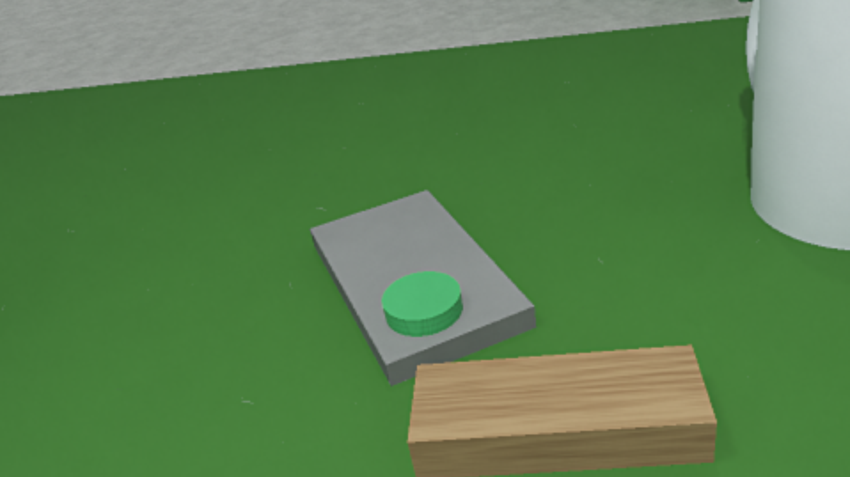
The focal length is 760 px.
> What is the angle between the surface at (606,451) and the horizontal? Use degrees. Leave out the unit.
90
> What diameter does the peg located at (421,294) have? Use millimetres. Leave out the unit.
34
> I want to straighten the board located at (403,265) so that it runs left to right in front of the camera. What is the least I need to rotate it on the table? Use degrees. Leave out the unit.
68
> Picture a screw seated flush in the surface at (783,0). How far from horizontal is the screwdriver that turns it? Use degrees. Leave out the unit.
0
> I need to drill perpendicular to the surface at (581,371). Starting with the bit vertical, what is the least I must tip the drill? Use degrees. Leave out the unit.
0
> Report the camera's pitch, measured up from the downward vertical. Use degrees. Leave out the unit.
58
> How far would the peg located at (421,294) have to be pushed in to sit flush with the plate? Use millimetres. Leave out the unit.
9
